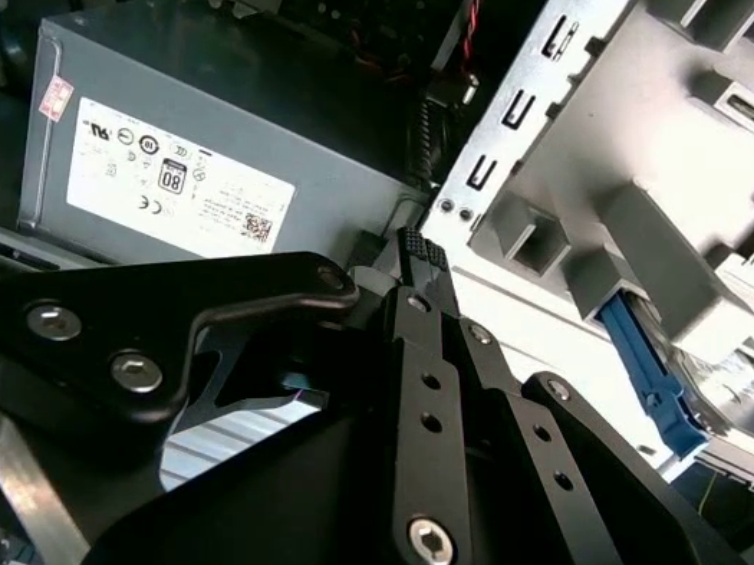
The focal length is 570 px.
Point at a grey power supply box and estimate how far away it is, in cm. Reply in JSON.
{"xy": [197, 131], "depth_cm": 19.6}
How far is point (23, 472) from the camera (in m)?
0.07
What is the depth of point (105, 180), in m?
0.21
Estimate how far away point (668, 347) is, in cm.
31.7
